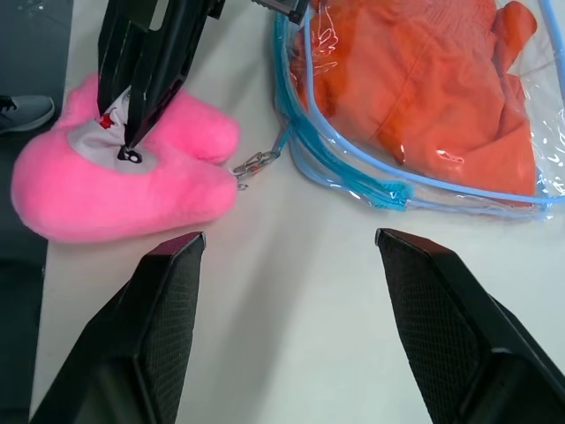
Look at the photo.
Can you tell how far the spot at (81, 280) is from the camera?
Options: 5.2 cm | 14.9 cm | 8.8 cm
14.9 cm
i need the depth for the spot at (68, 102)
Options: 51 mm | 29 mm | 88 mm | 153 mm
153 mm
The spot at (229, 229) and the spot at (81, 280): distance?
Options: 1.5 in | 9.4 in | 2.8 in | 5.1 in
2.8 in
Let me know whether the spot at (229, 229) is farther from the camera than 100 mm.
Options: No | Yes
Yes
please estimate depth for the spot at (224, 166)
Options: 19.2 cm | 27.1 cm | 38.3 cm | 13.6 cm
19.2 cm
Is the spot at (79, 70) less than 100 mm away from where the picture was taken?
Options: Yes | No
No
